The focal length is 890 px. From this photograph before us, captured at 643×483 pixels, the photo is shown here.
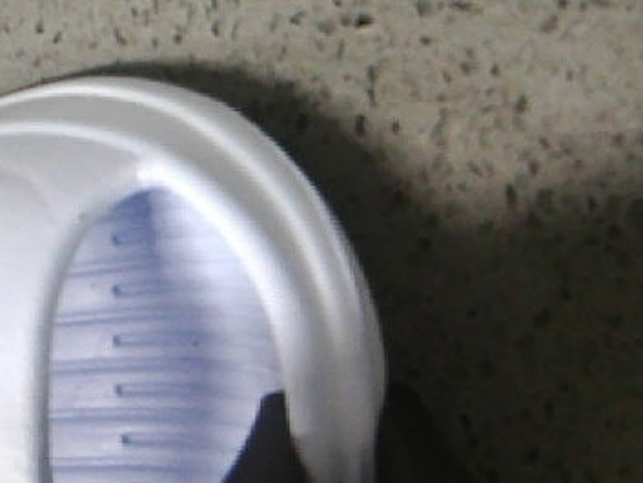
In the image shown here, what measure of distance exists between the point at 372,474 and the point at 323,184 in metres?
0.052

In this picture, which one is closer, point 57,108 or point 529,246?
point 529,246

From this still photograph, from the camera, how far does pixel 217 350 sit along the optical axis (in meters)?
0.141

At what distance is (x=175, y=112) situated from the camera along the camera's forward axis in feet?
0.445

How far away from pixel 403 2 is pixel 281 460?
66 millimetres

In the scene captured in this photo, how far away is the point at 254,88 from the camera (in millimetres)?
140

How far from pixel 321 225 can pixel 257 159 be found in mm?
15

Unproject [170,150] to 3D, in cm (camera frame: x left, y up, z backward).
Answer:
(2.2, 1.3, -13.0)

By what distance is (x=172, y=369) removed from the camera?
0.146 m

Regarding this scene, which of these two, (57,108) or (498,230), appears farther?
(57,108)

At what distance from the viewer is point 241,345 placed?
0.453 feet

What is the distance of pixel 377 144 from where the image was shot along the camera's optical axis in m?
0.130

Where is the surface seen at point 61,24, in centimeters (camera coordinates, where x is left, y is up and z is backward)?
(4.7, 3.9, -16.1)

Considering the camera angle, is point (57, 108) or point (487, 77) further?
point (57, 108)

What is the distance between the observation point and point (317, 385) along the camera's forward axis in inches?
4.18

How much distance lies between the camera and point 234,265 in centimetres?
13.6

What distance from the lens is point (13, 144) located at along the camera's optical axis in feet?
0.493

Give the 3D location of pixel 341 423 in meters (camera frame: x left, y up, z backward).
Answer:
(-0.002, -0.021, -0.102)

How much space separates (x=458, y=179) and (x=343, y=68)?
24 millimetres

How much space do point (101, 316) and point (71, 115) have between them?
3.3cm

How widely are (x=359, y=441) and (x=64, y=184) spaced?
0.068m
